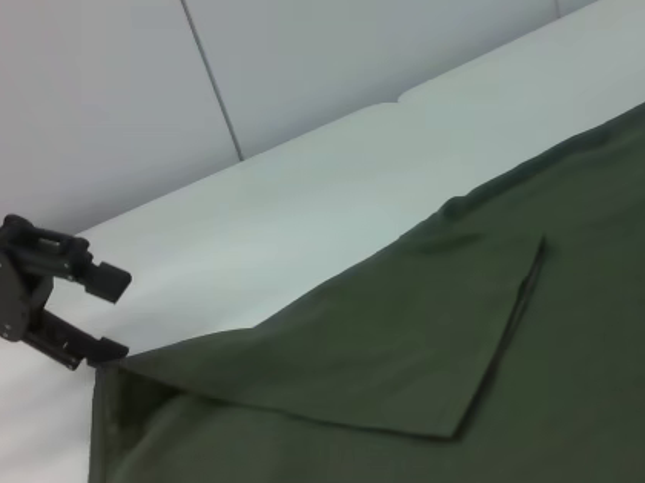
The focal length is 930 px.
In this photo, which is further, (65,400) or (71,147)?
(71,147)

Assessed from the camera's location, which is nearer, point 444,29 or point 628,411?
point 628,411

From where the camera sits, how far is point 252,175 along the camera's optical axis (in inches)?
33.96

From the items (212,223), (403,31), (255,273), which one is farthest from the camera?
(403,31)

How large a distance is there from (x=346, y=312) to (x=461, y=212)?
4.99 inches

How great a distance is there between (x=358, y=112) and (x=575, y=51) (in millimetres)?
220

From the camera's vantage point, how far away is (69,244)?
524 mm

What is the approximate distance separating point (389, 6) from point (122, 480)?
0.586 m

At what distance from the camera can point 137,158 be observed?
88.5 cm

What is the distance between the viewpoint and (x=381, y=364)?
1.696 feet

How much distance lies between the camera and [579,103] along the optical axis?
770mm

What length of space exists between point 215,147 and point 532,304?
462mm

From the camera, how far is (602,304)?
50.1 cm

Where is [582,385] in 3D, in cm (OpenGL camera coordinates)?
(12.7, -7.0, -44.8)

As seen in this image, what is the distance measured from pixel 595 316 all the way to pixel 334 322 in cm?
15.9

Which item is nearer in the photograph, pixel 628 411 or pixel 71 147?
pixel 628 411

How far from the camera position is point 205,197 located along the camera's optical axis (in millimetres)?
851

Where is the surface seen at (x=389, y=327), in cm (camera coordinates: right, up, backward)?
(3.9, -5.1, -54.8)

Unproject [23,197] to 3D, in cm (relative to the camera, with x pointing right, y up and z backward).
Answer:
(-26.7, 4.0, -86.0)

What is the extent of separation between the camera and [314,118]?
0.936 metres

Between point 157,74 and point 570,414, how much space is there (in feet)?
1.836

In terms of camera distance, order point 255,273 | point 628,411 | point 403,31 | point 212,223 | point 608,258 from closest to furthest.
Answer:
1. point 628,411
2. point 608,258
3. point 255,273
4. point 212,223
5. point 403,31

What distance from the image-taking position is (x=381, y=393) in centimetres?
49.4
